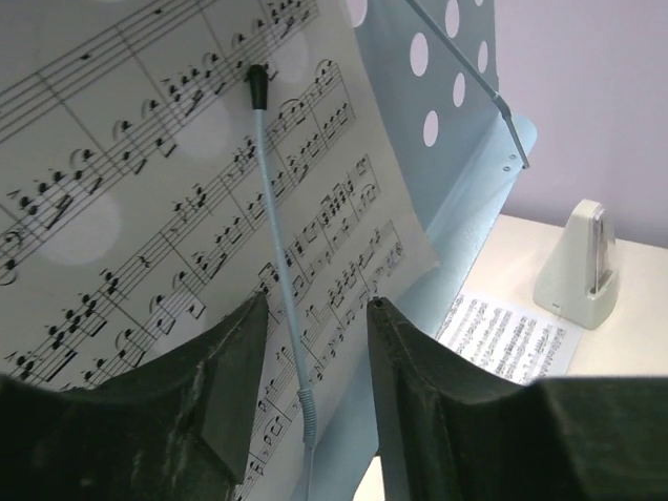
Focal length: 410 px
**Relative to the camera, is the spot at x=645, y=162 farther off than the spot at x=234, y=151?**
Yes.

**Is the spot at x=570, y=290 nearer to the camera than the spot at x=181, y=417, or the other way round?**
The spot at x=181, y=417.

**Which one is closer to the lens, the spot at x=13, y=227 or the spot at x=303, y=75, in this image?**
Closer: the spot at x=13, y=227

**Distance of the spot at x=570, y=290 relative to the spot at x=181, y=417? In inches, please. Round it.**
About 27 inches, straight-line.

**Give the 3D distance separating the spot at x=645, y=162 and the spot at x=234, y=151. In inches, please. Round it.**
Close to 31 inches.

